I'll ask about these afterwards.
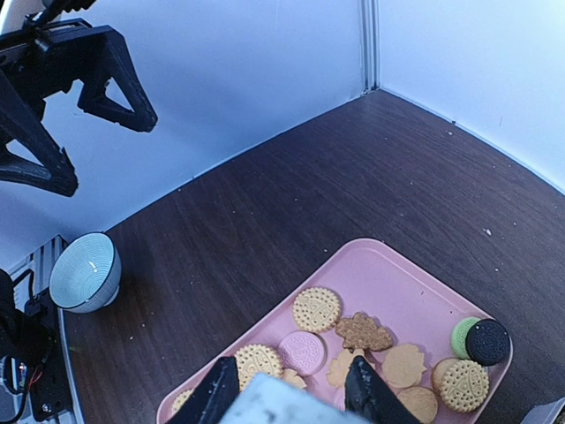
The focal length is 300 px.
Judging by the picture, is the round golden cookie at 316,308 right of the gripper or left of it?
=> right
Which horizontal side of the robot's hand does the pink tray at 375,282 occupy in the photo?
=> right
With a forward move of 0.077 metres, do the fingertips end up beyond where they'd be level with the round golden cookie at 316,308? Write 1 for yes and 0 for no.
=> 0
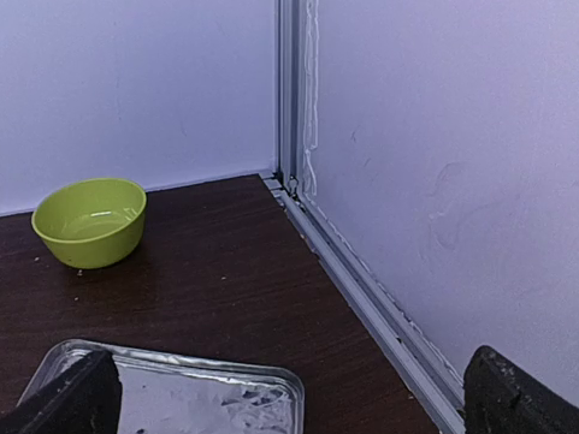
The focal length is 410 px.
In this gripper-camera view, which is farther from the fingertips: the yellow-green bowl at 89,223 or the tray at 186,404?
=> yellow-green bowl
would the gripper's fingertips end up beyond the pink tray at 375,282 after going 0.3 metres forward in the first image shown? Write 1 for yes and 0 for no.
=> 1
